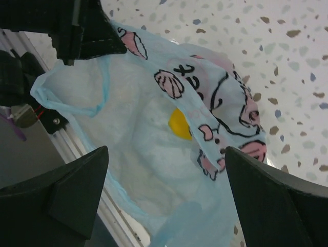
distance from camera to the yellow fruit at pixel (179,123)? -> Depth: 36.9 centimeters.
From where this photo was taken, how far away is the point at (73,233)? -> Maybe 9.5 centimeters.
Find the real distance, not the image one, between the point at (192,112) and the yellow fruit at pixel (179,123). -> Roughly 13.1 centimeters.
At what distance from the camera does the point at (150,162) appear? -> About 42.2 centimeters.
